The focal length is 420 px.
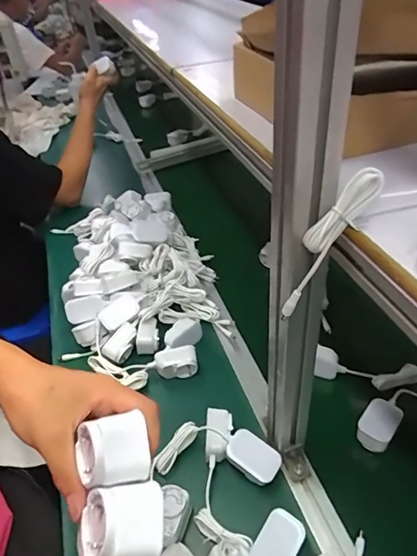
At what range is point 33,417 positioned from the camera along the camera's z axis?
0.29 meters

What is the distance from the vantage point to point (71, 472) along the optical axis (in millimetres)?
281

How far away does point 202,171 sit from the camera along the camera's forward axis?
1.46 m

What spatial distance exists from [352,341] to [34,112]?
1587 mm

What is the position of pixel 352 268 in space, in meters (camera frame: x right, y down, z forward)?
(0.119, -0.008, 0.352)

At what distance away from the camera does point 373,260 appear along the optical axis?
317 millimetres

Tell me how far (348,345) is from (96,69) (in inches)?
38.36

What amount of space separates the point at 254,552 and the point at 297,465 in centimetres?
12.6

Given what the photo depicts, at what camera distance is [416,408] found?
2.123 feet

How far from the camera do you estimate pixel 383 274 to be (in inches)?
12.26

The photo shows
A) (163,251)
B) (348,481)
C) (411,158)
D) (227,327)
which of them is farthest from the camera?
(163,251)

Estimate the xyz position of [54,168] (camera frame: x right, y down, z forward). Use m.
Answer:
(-0.409, -0.290, 1.123)

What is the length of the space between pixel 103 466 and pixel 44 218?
1.00 metres

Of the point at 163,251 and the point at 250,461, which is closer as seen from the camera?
the point at 250,461

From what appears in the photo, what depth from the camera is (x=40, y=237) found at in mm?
1257

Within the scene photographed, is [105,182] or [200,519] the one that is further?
[105,182]

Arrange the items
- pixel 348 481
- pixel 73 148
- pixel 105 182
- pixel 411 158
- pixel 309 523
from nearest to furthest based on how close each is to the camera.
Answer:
pixel 411 158 → pixel 309 523 → pixel 348 481 → pixel 73 148 → pixel 105 182

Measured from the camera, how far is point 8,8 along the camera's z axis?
217.1 cm

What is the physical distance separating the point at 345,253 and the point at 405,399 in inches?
16.19

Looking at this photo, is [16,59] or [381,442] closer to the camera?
[381,442]

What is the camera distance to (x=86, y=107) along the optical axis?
119.1 centimetres

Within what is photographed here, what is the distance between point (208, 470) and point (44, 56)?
2280mm

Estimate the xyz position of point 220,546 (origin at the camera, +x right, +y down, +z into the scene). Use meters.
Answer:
(0.014, 0.301, 0.477)
